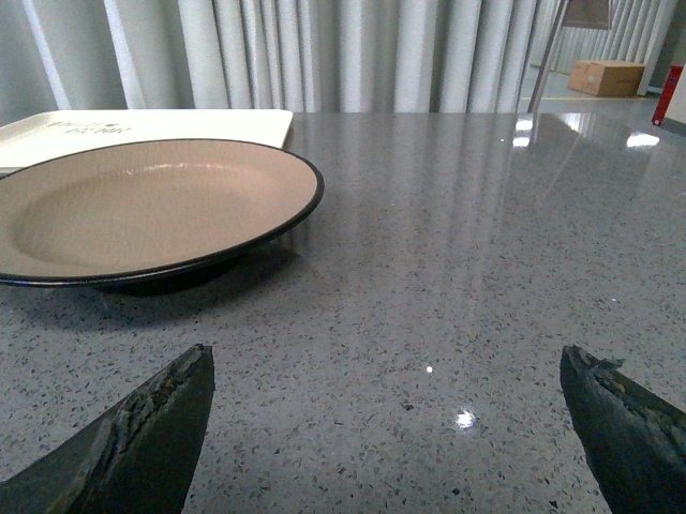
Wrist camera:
lateral offset of the beige plate at column 153, row 209 from the gripper fingers (centimeters)?
15.3 cm left.
how much further forward from the fingertips to the beige plate at column 153, row 209
(Unit: centimeters)
Around 22.3 cm.
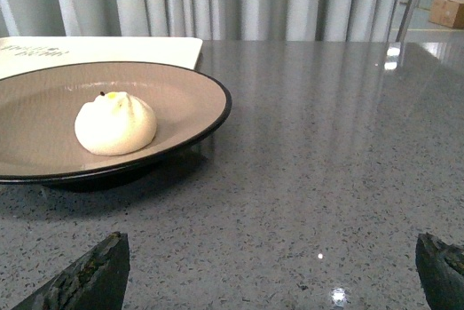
lateral offset of the beige plate at column 14, row 137 from the gripper fingers (centimeters)?
18.7 cm left.
how much further forward from the fingertips to the beige plate at column 14, row 137
(Unit: centimeters)
Around 17.9 cm.
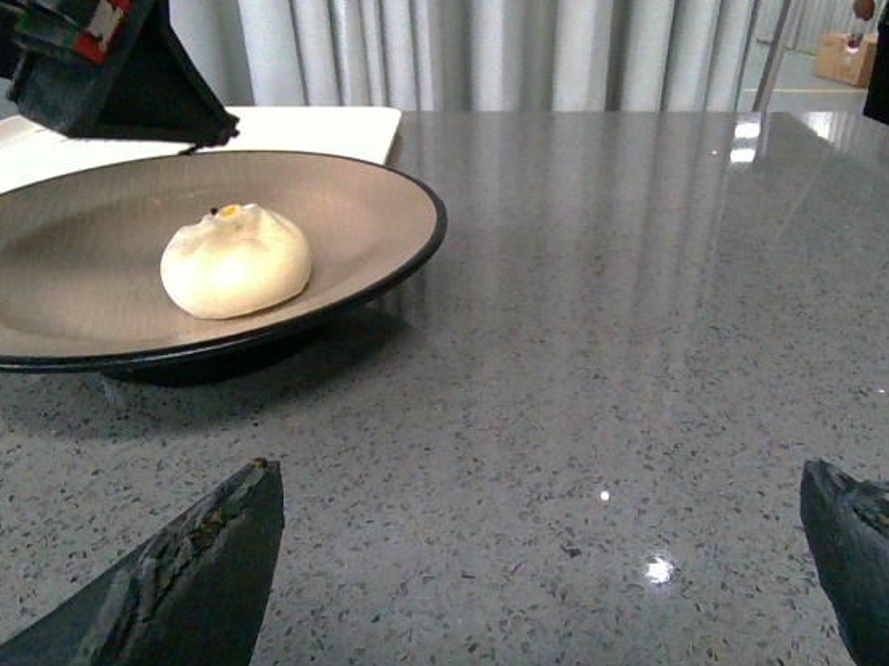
lateral offset of the beige plate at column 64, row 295 from the gripper fingers (centimeters)?
19.1 cm left.
how much further forward from the fingertips to the round white steamed bun
(Unit: centimeters)
Around 15.4 cm.
